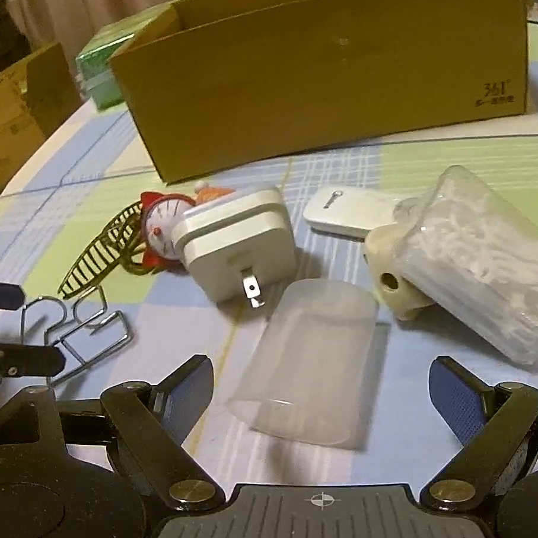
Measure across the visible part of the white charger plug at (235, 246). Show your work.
True size ≈ 5.9 cm
Endpoints: (184, 266), (291, 226)
Size in the image = √((291 − 184)² + (266 − 226)²) = 114 px
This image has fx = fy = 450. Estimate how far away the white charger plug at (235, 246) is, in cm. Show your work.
Depth = focal length × true size / size in the image = 450 × 5.9 / 114 = 23.3 cm
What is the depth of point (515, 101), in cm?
35.0
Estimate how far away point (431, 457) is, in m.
0.170
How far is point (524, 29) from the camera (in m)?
0.303
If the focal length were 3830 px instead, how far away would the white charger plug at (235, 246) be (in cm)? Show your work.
Depth = focal length × true size / size in the image = 3830 × 5.9 / 114 = 198.2 cm
